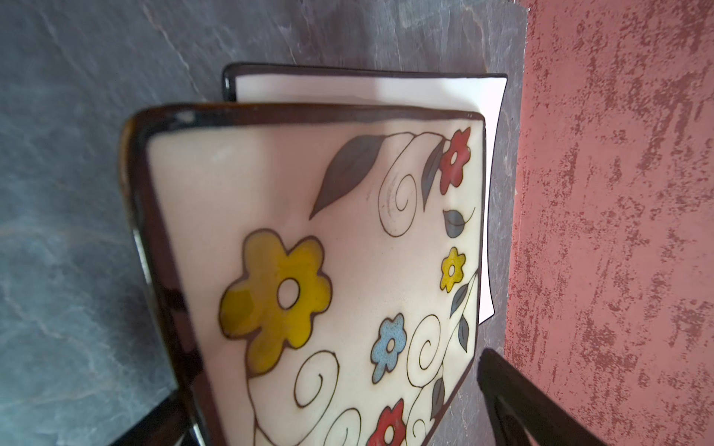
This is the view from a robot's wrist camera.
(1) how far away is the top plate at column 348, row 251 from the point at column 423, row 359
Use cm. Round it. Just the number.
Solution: 12
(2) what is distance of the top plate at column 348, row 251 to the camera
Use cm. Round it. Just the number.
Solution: 11
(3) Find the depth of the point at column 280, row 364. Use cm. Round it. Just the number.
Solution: 9
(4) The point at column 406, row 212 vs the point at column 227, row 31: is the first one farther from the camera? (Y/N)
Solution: Y
